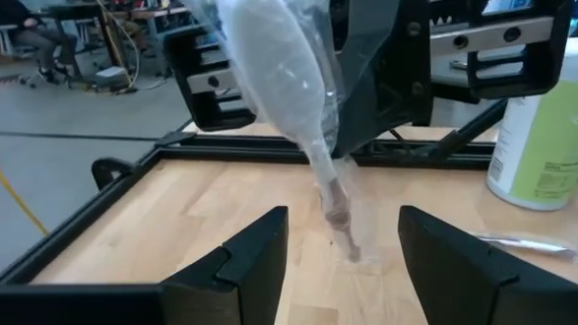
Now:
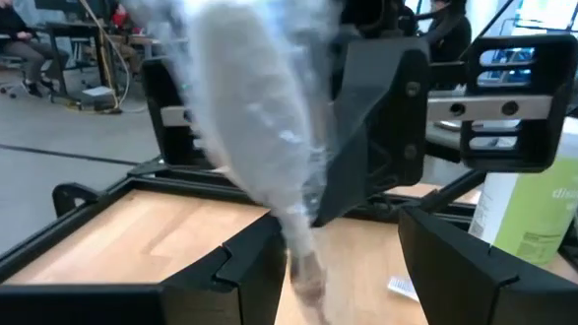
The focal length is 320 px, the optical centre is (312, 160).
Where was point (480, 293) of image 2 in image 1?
on the gripper
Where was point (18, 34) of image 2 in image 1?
[24, 23]
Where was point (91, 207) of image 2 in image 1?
[127, 178]
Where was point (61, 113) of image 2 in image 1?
[80, 98]
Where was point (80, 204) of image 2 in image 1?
[117, 176]
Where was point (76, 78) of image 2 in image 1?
[87, 61]
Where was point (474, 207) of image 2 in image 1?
[493, 145]
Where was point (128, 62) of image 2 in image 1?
[134, 39]
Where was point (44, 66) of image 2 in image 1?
[56, 52]
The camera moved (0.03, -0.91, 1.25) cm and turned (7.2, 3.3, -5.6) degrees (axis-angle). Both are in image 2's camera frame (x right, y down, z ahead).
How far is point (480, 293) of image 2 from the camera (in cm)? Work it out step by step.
Same point in image 1: it moves with the camera, so can't triangulate
Depth by eye ≈ 6.3 cm
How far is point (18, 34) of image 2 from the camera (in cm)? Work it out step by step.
Same point in image 1: (24, 23)
Lens distortion: small
With the camera's turn undone = (24, 23) rotated by (-7.2, -3.3, 5.6) degrees = (18, 35)
Disparity in y = 35 - 34 = 1 px, too small to triangulate
Depth by eye ≈ 350.5 cm
